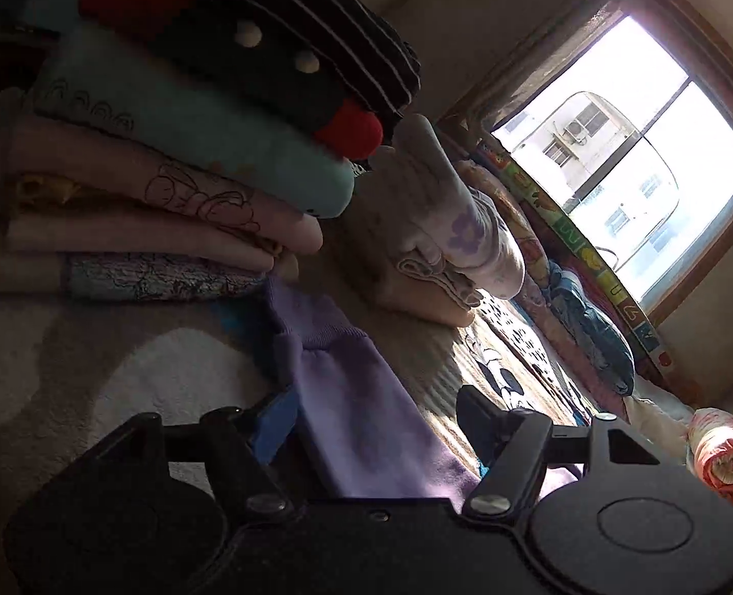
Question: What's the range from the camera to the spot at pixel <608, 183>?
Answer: About 1620 mm.

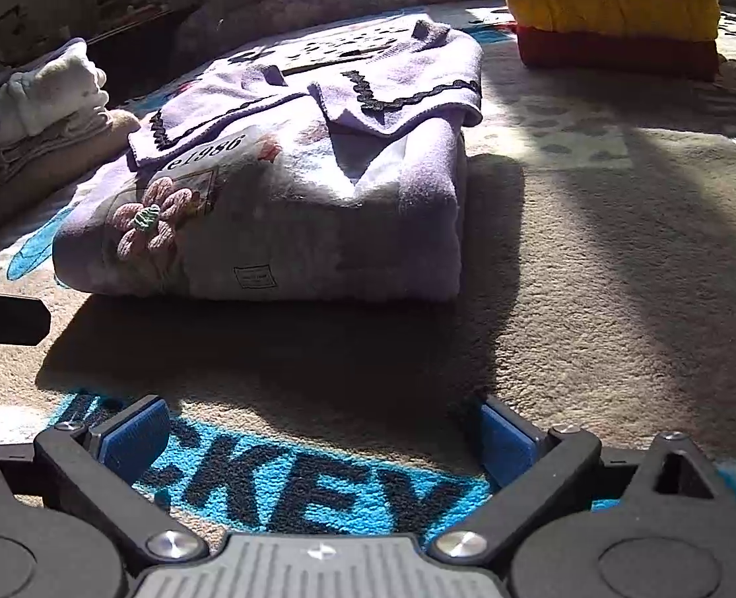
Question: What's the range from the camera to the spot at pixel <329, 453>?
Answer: About 146 mm.

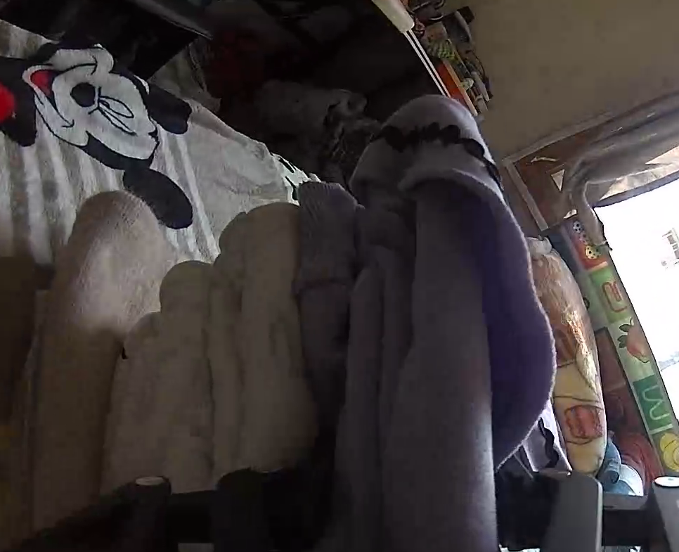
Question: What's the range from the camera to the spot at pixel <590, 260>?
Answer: About 1410 mm.

